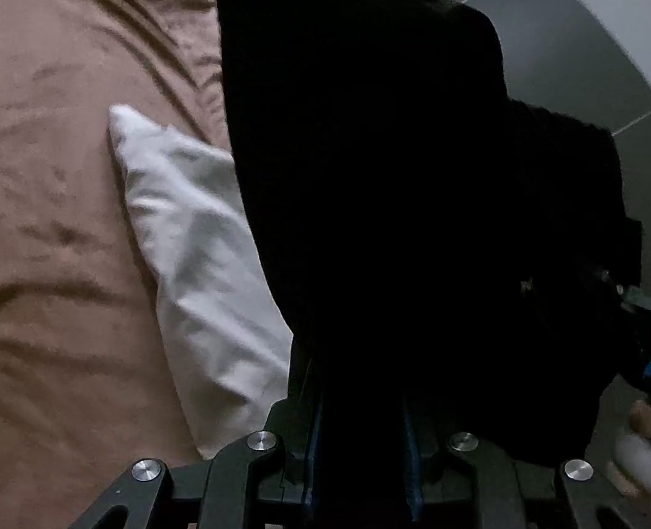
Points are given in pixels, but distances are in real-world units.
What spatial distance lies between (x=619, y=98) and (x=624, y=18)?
0.301m

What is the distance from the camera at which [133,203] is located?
26.9cm

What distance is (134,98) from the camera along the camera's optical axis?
0.336 metres

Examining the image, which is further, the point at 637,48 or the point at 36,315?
the point at 637,48

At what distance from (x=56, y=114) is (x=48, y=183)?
0.078m

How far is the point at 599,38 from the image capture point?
77.0cm

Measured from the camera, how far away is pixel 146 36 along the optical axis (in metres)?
0.377

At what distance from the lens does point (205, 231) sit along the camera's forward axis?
10.98 inches

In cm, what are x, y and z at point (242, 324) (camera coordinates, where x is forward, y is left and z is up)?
(26.3, 5.9, -4.2)

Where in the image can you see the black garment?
[388, 161]

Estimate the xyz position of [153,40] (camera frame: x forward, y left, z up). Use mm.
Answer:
(382, 223, 279)

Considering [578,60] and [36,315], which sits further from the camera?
[578,60]

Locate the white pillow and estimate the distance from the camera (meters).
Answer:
(195, 235), 0.270 meters

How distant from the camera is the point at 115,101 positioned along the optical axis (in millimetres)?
318

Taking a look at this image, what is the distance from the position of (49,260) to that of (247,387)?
174 mm

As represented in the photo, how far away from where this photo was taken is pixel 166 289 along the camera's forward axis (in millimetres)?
246

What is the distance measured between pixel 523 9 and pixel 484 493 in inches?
53.28

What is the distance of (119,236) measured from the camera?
11.02 inches

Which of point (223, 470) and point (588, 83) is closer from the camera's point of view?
point (223, 470)
